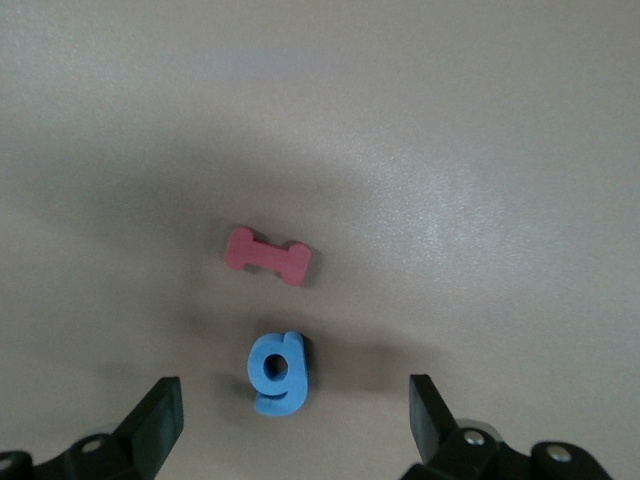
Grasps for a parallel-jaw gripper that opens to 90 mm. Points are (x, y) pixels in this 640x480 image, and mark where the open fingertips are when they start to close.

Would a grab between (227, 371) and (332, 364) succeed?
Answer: Yes

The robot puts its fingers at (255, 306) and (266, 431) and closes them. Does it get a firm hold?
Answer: Yes

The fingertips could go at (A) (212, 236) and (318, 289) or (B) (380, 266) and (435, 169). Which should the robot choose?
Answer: A

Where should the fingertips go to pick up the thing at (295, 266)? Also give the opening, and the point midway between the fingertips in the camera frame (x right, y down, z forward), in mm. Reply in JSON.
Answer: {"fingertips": [[203, 250], [336, 260]], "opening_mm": 54, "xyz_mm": [-21, 6, 159]}

